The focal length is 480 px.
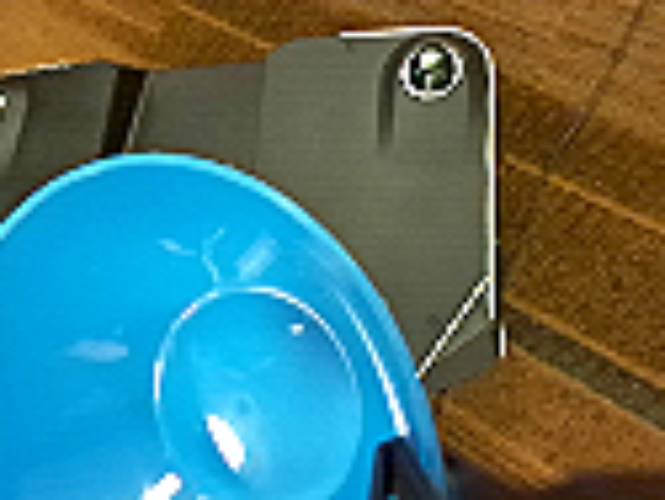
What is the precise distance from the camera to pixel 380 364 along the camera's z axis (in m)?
0.120

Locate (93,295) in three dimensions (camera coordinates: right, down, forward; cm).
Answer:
(-9.1, 1.7, 18.5)

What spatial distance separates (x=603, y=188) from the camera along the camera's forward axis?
0.642 meters

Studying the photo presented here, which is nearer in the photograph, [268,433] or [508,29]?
[268,433]

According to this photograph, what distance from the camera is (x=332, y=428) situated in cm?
17.0

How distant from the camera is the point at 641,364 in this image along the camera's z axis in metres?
0.612

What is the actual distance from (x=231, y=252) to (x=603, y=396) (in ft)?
2.023

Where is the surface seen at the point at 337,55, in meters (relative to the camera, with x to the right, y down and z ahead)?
(0.005, -0.189, 0.466)

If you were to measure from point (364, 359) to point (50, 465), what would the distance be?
0.418 feet

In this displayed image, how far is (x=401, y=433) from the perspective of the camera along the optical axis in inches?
4.49

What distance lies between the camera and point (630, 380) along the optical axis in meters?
0.613

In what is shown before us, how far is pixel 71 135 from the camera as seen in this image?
55.3 cm

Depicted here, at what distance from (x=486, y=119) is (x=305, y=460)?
1.128ft

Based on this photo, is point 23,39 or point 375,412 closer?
point 375,412

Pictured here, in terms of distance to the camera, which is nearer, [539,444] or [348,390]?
[348,390]

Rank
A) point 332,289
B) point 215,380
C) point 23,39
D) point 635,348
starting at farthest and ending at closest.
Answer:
point 23,39
point 635,348
point 215,380
point 332,289

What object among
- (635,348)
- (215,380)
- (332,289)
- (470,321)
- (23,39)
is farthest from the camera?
(23,39)

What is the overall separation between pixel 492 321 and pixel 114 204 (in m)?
0.322

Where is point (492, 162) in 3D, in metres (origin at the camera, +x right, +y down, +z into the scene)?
(0.138, -0.076, 0.413)

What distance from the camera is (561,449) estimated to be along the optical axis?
0.624 m

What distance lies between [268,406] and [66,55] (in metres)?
1.000

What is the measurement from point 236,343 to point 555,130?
62.5 centimetres

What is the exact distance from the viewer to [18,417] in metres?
0.178
